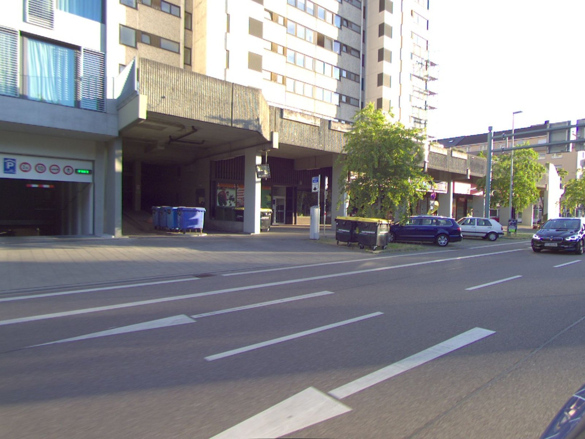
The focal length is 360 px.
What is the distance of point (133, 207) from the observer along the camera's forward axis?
2717cm

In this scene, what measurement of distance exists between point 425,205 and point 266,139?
27.7 meters

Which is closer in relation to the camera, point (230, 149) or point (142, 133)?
point (142, 133)

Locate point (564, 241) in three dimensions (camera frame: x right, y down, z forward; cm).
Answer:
(1156, 90, 1540)

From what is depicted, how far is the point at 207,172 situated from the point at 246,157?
17.2 feet

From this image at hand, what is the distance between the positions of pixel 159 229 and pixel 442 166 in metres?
22.4

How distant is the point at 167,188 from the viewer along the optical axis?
30.9 meters

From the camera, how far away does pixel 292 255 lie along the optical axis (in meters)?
13.0

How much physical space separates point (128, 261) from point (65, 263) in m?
1.58

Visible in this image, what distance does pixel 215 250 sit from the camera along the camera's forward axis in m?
13.5

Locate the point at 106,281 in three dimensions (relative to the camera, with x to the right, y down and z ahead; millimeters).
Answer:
(-4280, 1373, 8400)

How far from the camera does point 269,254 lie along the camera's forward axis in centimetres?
1304

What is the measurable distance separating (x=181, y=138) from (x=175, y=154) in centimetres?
452

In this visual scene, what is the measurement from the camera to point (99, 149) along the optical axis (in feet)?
54.8

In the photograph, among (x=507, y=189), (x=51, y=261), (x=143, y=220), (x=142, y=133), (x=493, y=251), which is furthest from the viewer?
(x=507, y=189)

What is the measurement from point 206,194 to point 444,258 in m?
16.8

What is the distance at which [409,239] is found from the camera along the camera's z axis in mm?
20505

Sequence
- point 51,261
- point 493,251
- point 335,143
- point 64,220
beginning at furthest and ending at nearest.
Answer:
point 64,220, point 335,143, point 493,251, point 51,261

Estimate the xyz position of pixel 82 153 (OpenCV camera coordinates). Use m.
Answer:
(-9.52, -2.86, 16.45)

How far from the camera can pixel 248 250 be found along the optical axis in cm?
1375

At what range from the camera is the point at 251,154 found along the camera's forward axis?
2047cm

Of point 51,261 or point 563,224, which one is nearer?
point 51,261

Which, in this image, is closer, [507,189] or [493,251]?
[493,251]
